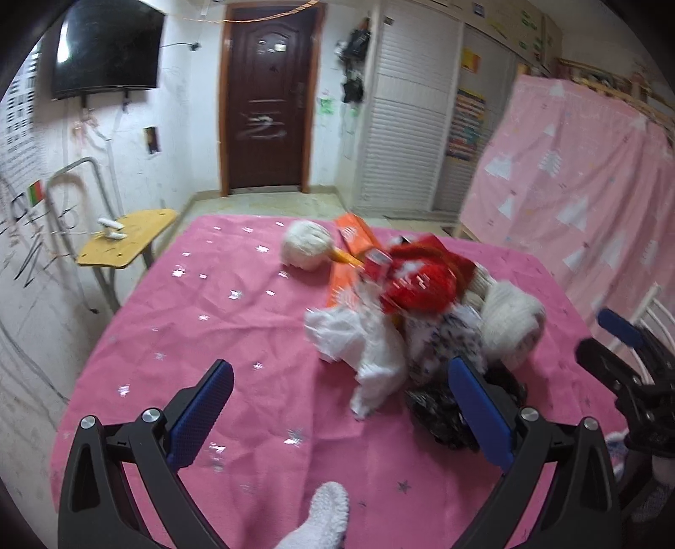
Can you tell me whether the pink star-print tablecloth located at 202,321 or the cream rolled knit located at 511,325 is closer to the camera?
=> That would be the cream rolled knit.
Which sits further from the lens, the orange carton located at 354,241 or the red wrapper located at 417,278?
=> I'd go with the orange carton.
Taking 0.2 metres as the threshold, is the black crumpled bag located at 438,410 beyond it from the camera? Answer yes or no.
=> no
